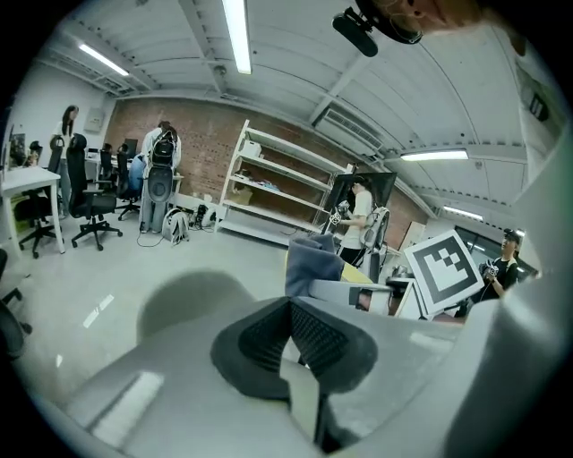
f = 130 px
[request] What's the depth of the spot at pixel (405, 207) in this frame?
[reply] 3.325 m
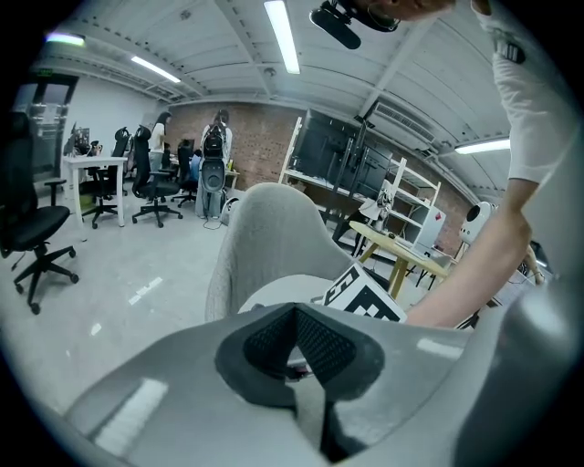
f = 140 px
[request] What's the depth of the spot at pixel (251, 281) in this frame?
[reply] 0.305 m
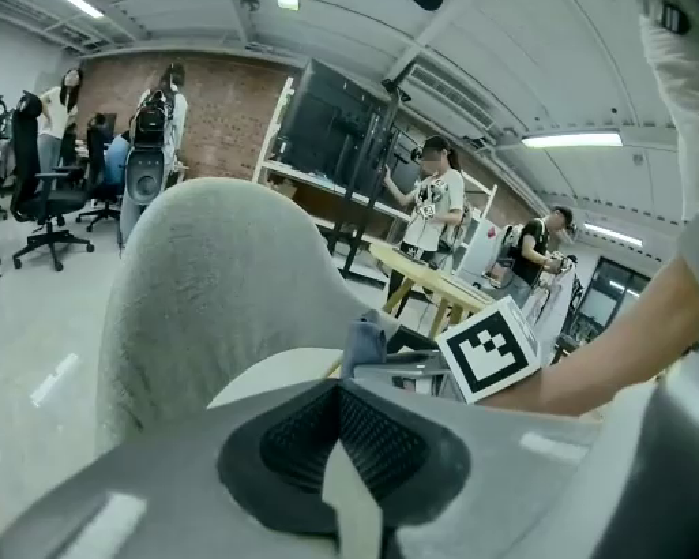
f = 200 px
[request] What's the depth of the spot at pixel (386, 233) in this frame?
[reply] 2.966 m
